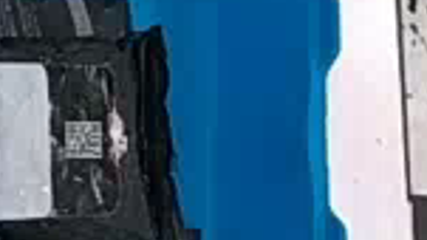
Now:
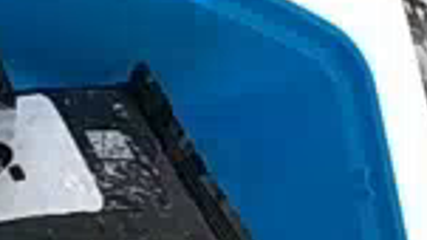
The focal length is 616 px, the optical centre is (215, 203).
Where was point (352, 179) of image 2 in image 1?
out of view
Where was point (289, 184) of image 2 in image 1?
out of view
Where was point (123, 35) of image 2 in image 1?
out of view
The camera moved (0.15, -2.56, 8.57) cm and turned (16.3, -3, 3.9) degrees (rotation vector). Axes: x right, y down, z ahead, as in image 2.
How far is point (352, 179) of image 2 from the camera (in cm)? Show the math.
Same point in image 1: out of view, so can't triangulate
Depth by eye ≈ 24.9 cm
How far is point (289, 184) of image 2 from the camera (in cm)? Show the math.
Same point in image 1: out of view, so can't triangulate
Depth by eye ≈ 26.6 cm
